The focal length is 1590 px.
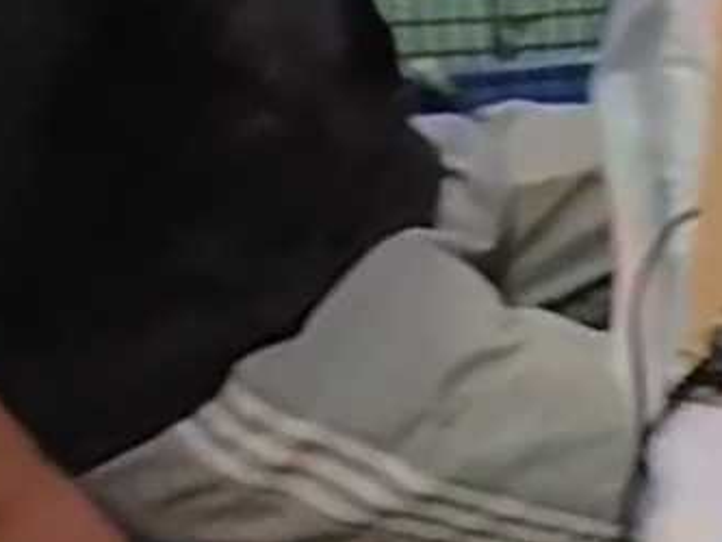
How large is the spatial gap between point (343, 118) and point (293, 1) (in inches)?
6.91

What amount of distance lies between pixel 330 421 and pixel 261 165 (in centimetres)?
19.0

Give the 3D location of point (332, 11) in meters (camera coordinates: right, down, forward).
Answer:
(-0.018, -0.163, 1.001)

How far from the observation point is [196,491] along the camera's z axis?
926 millimetres

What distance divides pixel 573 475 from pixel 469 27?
1.582 m

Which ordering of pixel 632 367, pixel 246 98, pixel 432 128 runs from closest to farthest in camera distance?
pixel 632 367, pixel 246 98, pixel 432 128

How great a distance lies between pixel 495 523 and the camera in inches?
35.32

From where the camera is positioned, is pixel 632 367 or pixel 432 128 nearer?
pixel 632 367

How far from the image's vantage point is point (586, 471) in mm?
868

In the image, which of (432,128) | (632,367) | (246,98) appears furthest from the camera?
(432,128)

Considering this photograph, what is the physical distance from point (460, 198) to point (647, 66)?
17.0cm

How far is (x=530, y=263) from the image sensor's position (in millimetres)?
1074

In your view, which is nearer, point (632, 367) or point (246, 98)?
point (632, 367)

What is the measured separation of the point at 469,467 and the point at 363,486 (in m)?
0.066

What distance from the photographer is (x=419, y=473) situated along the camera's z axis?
88.6 centimetres

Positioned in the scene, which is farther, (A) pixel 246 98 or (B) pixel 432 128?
(B) pixel 432 128

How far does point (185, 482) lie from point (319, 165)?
262mm

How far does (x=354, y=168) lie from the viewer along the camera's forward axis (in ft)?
3.743

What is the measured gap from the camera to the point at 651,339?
836mm

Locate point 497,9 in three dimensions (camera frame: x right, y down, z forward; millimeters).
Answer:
(202, -389, 2346)

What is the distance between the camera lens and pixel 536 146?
3.658 ft

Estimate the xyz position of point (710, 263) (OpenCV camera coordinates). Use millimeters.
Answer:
(181, -3, 816)

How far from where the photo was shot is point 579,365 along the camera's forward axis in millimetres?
896
